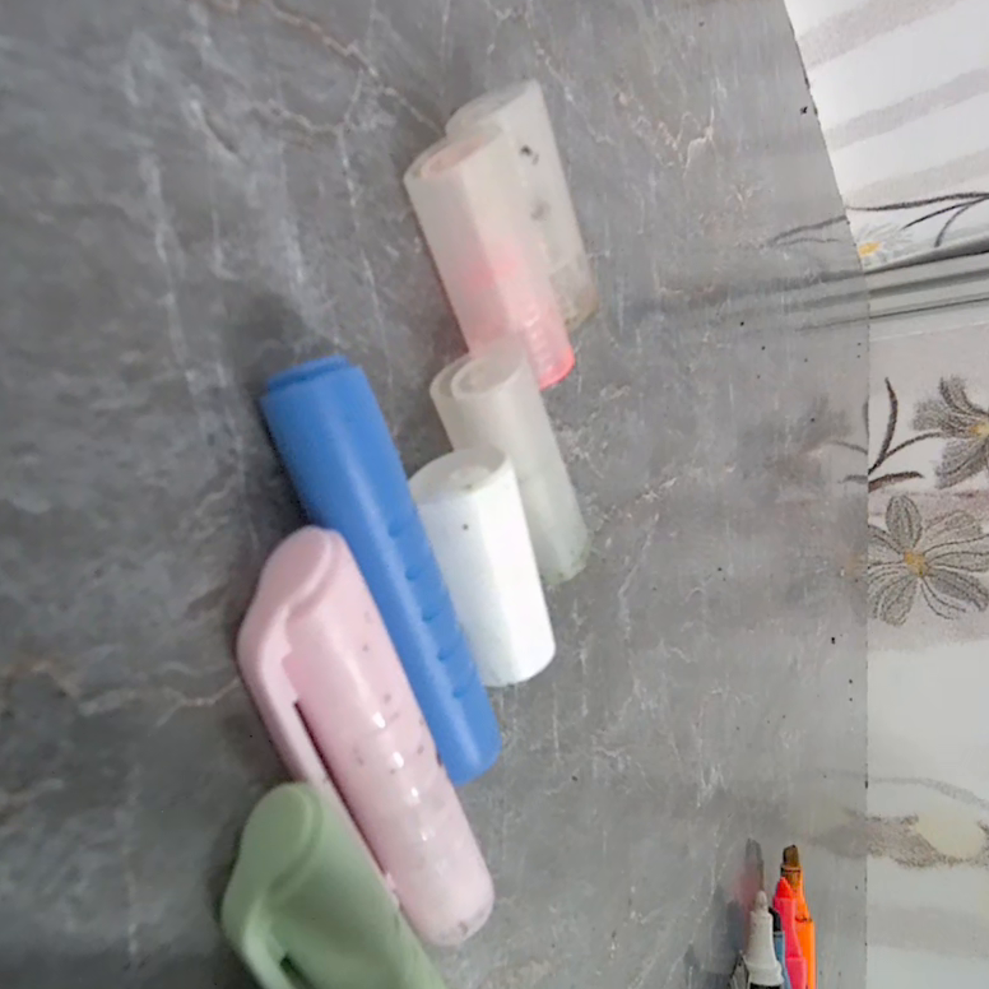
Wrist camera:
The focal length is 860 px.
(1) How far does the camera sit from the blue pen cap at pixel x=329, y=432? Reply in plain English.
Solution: The picture puts the blue pen cap at pixel x=329, y=432 at a depth of 0.093 m.
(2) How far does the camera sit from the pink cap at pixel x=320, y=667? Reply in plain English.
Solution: The picture puts the pink cap at pixel x=320, y=667 at a depth of 0.093 m.
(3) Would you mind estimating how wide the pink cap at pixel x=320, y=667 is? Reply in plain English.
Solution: To grasp the pink cap at pixel x=320, y=667, the gripper must open about 0.016 m.
